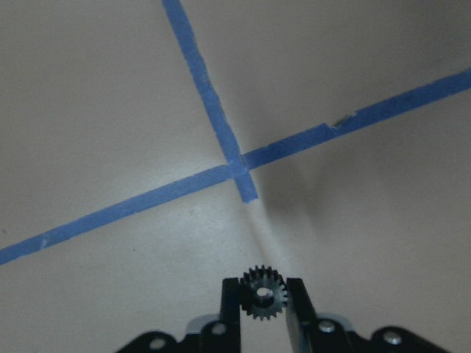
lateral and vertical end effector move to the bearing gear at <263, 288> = Right 0.001 metres / up 0.006 metres.
